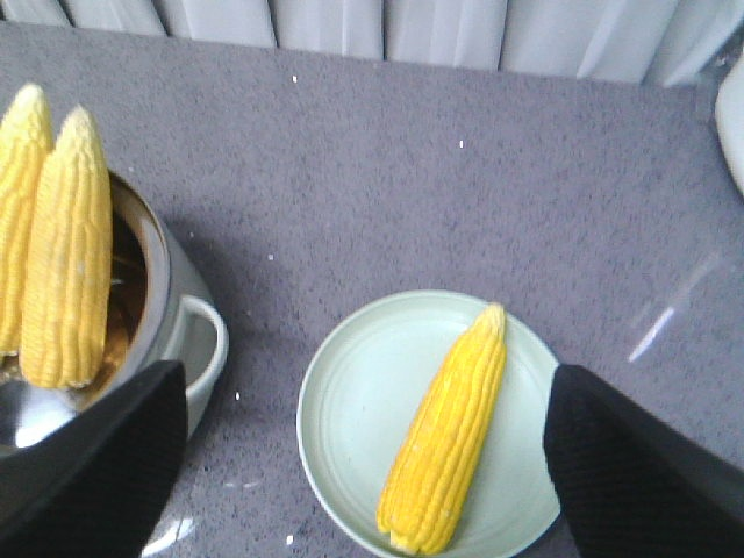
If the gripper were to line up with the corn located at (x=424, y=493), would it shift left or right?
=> Right
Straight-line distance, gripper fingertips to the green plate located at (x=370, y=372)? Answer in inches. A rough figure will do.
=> 13 in
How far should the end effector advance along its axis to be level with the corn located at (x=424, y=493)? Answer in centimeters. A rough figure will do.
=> 18 cm
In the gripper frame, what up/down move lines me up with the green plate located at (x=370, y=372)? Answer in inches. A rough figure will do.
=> 7 in down
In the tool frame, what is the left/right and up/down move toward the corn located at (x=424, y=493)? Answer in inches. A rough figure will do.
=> 1 in right, 8 in down
